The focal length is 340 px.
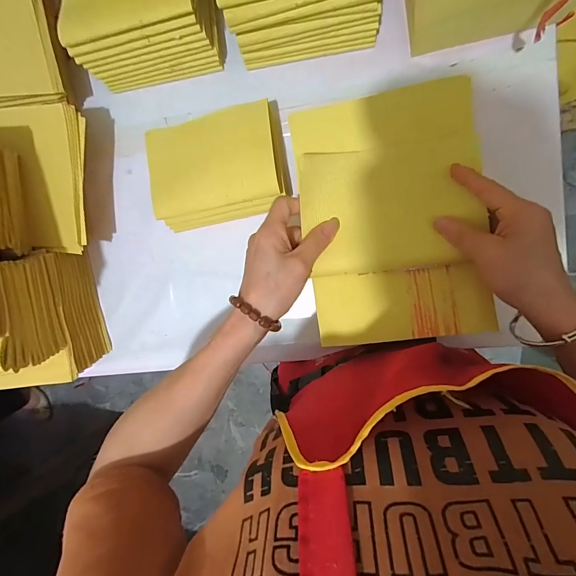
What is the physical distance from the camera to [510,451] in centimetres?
17.8

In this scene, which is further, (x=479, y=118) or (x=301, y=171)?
(x=479, y=118)

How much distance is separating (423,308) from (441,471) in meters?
0.168

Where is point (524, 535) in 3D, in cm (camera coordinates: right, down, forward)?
(10.0, 10.5, 14.7)

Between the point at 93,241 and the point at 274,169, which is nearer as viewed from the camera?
the point at 274,169

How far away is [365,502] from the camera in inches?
6.80

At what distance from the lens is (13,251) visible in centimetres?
40.9

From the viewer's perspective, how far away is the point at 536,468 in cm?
16.8

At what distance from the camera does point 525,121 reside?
39.9 cm

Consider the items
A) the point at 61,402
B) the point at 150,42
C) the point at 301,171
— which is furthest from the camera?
the point at 61,402

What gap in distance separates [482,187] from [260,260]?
0.615ft

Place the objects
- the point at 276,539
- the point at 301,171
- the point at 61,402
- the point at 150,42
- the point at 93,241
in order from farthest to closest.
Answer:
the point at 61,402 > the point at 93,241 > the point at 150,42 > the point at 301,171 > the point at 276,539

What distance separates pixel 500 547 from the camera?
5.66 inches

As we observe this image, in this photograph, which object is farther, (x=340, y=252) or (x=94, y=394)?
(x=94, y=394)

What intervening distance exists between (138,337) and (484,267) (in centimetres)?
44.5

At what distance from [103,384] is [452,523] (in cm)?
162.8

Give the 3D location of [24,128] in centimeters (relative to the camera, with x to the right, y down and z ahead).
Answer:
(-31.0, -18.7, 40.5)

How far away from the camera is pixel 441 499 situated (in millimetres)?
167

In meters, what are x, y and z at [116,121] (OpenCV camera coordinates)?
(-0.236, -0.229, 0.474)

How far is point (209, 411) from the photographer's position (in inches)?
12.26

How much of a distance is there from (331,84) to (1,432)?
184.8 cm

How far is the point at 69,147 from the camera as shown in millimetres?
414

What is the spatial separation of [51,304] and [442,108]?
1.566ft
